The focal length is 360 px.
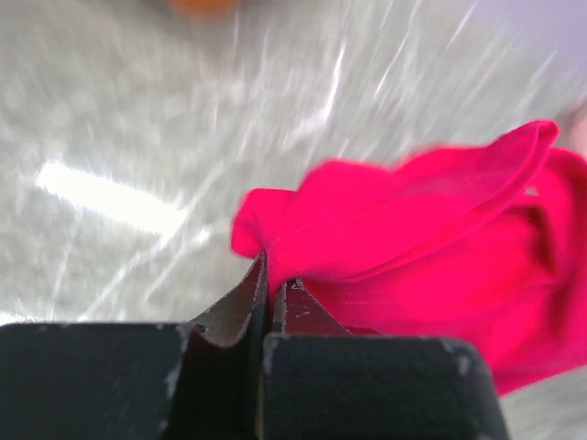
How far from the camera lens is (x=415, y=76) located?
1.536 feet

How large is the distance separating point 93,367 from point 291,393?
1.8 centimetres

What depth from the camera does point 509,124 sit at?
514 mm

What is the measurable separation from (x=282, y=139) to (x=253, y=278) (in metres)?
0.300

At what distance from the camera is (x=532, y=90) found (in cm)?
53.9

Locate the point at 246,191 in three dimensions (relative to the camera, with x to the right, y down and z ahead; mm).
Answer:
(-48, -33, 374)

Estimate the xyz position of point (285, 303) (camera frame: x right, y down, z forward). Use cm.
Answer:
(-0.2, 2.1, 9.4)

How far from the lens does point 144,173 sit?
34.4 cm

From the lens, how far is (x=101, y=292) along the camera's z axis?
1.046 feet

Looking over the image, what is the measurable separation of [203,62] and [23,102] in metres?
0.169

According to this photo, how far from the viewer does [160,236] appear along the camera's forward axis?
34.1 cm

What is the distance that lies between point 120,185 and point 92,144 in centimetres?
4.6

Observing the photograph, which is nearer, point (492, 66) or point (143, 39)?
point (143, 39)

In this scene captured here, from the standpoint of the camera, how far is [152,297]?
332 millimetres

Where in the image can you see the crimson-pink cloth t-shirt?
[431, 247]

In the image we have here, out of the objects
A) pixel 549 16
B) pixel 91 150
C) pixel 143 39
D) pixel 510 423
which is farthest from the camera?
pixel 549 16

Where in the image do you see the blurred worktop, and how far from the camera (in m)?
(138, 119), 0.348 m

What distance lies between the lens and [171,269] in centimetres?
34.1

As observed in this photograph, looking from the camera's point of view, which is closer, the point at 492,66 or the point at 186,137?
the point at 186,137
